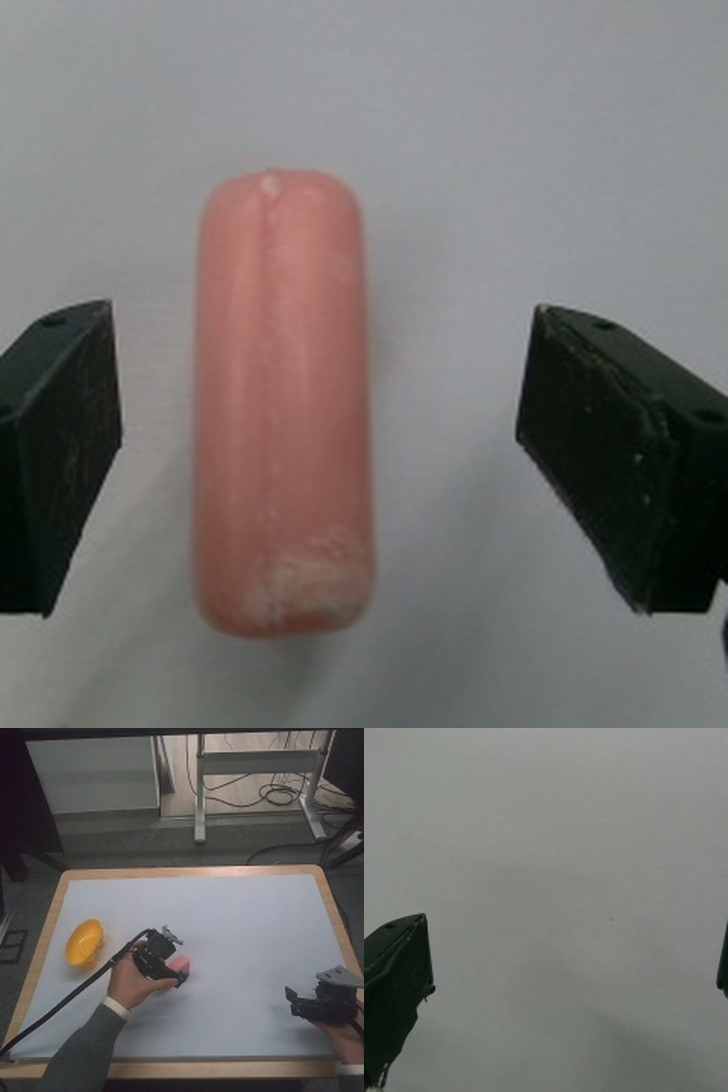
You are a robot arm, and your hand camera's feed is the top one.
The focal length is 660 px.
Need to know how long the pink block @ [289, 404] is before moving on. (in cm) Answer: 7.7 centimetres
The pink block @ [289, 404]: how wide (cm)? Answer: 2.9 centimetres
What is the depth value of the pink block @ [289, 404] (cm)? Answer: 10.5 centimetres
